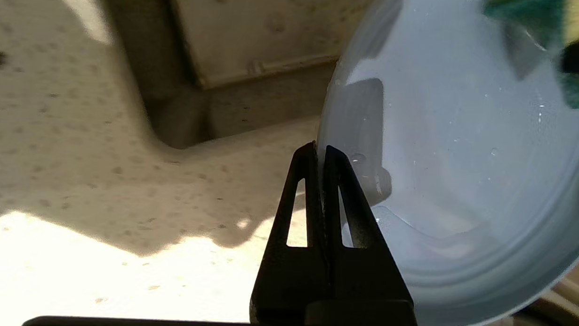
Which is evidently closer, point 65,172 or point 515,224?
point 65,172

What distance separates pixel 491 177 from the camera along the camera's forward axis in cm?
17.1

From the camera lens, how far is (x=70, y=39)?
12.0 centimetres

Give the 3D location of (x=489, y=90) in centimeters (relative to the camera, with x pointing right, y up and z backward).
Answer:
(9.7, 3.5, -15.0)

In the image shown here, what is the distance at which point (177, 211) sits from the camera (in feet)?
0.488

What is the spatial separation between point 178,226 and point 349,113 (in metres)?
0.098

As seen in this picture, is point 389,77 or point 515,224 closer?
point 389,77

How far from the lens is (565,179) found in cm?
18.0

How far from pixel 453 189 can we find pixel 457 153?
0.021 meters

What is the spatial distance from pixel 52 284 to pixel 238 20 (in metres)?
0.293

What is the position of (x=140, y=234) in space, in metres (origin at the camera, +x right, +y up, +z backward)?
(-0.072, -0.035, -0.146)

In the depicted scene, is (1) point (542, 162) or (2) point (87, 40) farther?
(1) point (542, 162)

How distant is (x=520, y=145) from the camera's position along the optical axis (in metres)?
0.167

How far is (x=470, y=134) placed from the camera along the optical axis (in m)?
0.158

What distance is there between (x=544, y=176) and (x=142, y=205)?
220mm

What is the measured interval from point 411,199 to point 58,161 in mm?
168

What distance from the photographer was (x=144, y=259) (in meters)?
0.150

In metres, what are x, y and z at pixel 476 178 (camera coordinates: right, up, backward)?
(0.103, -0.008, -0.168)

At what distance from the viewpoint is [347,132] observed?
13.4cm

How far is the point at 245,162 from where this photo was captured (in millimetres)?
152

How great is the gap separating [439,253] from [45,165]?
20.3 centimetres
